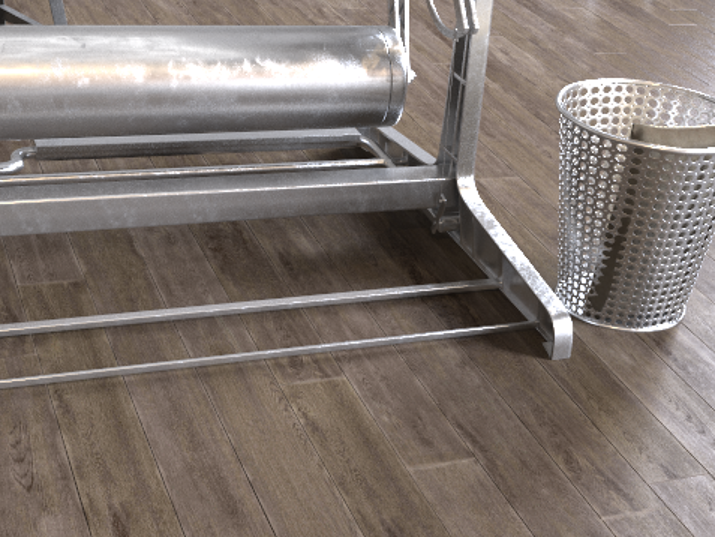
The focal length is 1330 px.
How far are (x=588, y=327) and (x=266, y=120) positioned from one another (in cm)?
71

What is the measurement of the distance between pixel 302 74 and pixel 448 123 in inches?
11.7

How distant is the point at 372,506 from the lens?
1.81 meters

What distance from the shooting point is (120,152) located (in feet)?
8.89

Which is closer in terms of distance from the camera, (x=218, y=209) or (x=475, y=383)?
(x=475, y=383)

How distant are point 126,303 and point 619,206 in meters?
0.84

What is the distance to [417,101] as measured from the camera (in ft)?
10.9

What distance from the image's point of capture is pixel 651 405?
6.89 ft

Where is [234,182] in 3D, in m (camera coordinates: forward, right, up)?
(2.41, -0.22, 0.15)

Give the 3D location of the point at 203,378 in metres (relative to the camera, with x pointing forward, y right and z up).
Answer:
(2.08, -0.23, -0.17)

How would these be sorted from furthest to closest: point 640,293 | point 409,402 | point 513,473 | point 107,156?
point 107,156 → point 640,293 → point 409,402 → point 513,473

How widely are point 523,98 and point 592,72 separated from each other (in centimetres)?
36

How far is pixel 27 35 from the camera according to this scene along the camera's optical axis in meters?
2.34

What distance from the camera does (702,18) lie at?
4335 millimetres

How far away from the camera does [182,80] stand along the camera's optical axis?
2399 mm

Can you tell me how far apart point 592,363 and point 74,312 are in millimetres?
855

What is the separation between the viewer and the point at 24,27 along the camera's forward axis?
2.36 metres

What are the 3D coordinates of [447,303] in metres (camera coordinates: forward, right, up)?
(2.36, 0.16, -0.06)

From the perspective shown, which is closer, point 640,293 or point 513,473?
point 513,473

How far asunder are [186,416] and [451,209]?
2.76 feet

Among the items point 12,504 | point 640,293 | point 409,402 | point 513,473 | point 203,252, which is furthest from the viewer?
point 203,252

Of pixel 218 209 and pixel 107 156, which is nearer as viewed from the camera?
pixel 218 209

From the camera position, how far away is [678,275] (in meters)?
2.31
